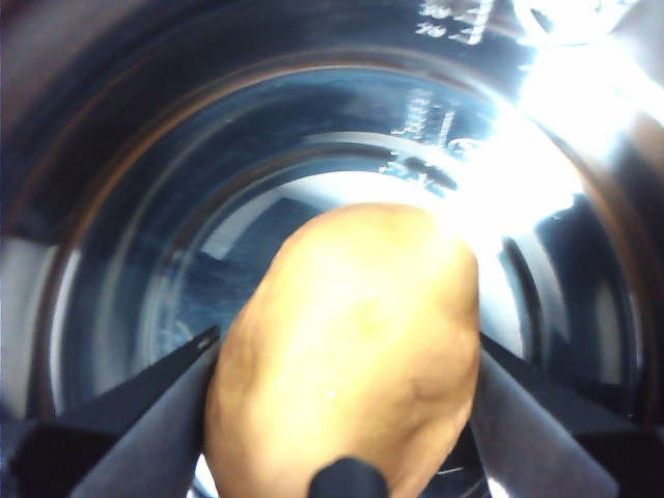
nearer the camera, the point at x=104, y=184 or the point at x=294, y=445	the point at x=294, y=445
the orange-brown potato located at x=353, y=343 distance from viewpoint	0.086 metres
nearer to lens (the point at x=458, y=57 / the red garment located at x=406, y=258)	no red garment in view
